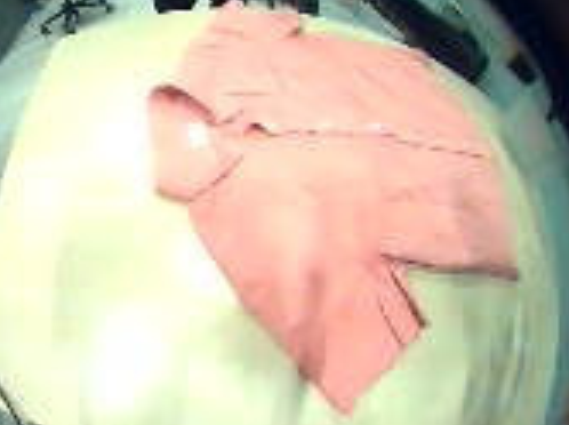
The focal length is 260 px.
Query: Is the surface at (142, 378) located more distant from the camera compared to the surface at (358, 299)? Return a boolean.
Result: False
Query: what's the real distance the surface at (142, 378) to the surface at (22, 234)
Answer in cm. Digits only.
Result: 27.1
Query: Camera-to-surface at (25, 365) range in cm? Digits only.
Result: 16.1
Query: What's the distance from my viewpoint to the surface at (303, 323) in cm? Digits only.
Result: 26.4
